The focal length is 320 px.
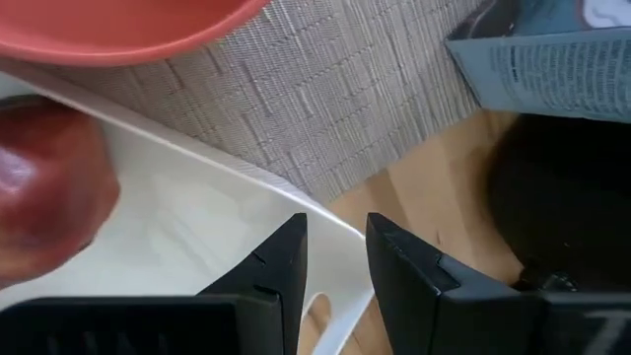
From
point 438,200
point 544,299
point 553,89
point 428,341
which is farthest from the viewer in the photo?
point 438,200

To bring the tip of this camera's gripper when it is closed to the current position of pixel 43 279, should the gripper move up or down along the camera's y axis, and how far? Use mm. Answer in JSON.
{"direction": "down", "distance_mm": 34}

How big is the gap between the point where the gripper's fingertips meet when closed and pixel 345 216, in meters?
0.104

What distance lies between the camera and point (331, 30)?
0.576ft

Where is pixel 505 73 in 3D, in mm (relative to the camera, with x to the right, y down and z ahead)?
(105, -57, 175)

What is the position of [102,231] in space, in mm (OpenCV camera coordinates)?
(-110, 28, 165)

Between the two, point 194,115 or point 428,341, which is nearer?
point 428,341

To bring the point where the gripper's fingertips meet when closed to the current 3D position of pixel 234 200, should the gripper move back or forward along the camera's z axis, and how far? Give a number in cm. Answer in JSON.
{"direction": "forward", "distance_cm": 7.4}

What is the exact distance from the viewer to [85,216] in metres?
0.136

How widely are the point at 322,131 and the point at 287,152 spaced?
0.024 meters

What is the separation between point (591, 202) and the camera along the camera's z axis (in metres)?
0.175

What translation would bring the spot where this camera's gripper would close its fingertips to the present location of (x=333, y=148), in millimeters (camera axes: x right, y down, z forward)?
(1, -36, 87)

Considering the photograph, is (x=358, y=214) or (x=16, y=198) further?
(x=358, y=214)

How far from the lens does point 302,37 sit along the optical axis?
6.76 inches

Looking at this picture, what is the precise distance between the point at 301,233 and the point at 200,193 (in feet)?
0.346

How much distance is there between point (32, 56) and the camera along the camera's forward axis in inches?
3.36

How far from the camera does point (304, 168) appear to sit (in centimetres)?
19.3

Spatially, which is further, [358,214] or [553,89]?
[358,214]

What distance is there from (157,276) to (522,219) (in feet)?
0.768

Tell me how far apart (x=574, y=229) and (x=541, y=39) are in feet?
0.355

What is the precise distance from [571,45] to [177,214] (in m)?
0.205

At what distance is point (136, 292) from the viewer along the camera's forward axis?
180 mm

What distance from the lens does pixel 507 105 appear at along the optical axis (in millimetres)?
196

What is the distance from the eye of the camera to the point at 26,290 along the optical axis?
0.161 metres

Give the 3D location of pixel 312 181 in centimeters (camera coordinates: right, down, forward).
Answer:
(-0.1, 0.2, 19.7)

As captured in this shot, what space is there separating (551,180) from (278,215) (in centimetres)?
16.9

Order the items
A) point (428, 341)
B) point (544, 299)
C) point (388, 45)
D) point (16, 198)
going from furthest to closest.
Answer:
point (388, 45)
point (16, 198)
point (428, 341)
point (544, 299)
